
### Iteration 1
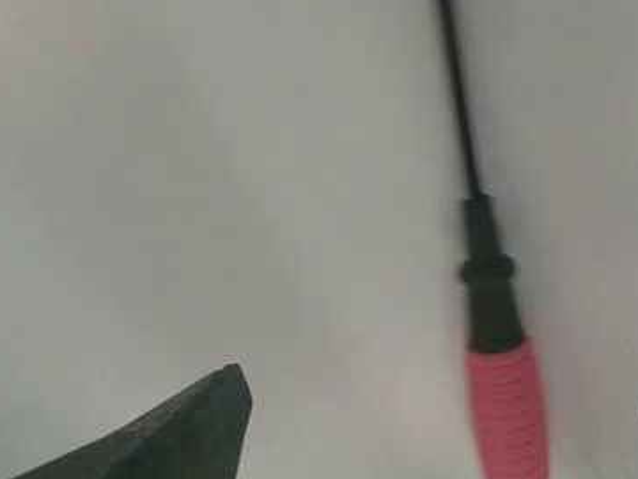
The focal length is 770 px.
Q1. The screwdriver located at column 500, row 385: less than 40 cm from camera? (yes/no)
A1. Yes.


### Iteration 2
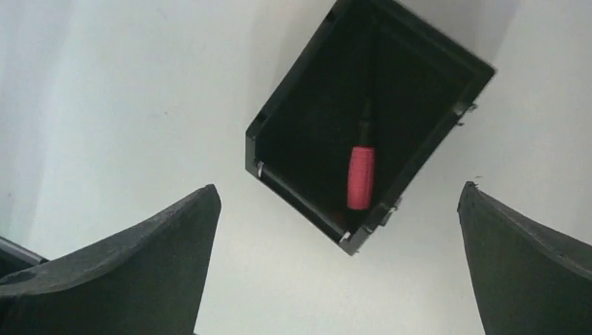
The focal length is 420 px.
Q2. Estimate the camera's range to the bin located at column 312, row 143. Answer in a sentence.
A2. I'd say 36.9 cm.

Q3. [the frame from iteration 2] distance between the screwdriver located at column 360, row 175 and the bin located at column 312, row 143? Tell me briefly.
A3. 5.4 cm or so.

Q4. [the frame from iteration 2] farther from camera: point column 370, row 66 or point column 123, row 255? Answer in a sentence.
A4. Point column 370, row 66 lies farther out.

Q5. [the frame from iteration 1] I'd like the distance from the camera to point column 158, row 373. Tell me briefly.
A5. Roughly 25.7 cm from the viewpoint.

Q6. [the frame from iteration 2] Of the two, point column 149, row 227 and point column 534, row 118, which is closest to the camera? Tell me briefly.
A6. Looks like point column 149, row 227.

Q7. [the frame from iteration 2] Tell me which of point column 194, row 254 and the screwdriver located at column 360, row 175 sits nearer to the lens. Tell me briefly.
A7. Point column 194, row 254, by the look of it.

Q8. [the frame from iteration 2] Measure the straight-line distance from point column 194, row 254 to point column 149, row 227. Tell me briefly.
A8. Around 2.4 cm, point to point.

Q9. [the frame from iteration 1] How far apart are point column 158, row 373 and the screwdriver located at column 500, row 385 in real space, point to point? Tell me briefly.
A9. Straight line: 11.3 cm.

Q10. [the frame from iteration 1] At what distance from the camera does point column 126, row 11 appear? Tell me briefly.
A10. 20.5 cm from the camera.

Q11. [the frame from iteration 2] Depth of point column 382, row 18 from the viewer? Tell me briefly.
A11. 31.7 cm or so.

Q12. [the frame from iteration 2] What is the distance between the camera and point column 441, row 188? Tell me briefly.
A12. Close to 34.7 cm.

